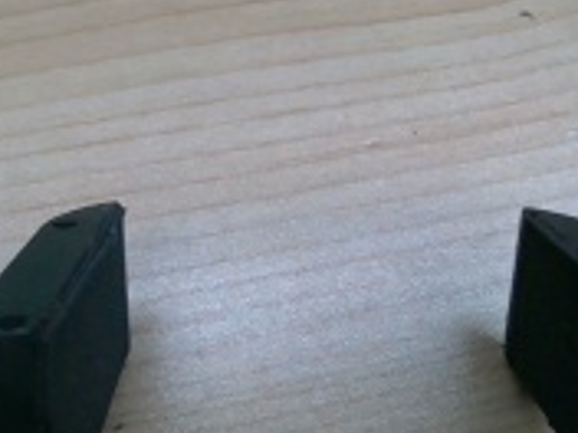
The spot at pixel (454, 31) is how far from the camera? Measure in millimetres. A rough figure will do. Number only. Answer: 143
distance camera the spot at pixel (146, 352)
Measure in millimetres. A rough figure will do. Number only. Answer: 106
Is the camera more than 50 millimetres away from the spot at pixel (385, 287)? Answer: Yes
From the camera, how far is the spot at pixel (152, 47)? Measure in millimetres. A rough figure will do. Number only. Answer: 136
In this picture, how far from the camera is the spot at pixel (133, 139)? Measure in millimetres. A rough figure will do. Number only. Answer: 125
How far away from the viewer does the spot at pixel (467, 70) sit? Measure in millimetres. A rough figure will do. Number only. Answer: 138
